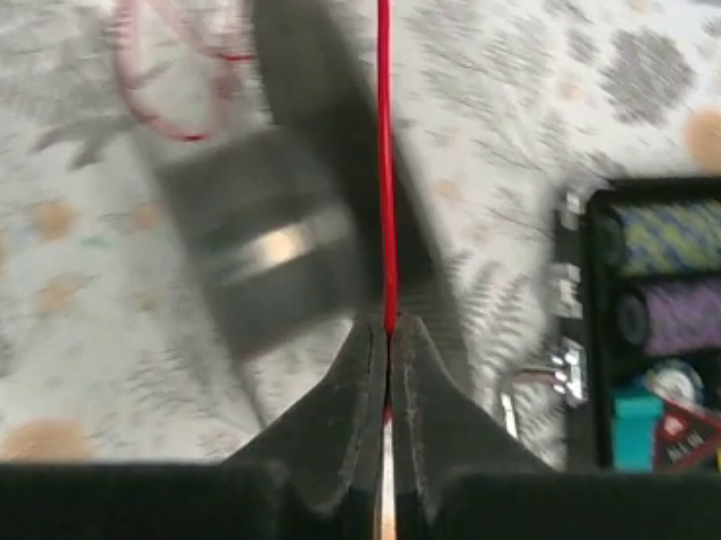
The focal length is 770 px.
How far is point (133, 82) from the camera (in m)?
0.380
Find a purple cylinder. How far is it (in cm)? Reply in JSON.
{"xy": [702, 312], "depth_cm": 40.9}
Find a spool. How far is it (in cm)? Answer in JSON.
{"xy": [645, 238], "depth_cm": 40.1}
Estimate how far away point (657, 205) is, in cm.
41.5
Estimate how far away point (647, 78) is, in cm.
45.9
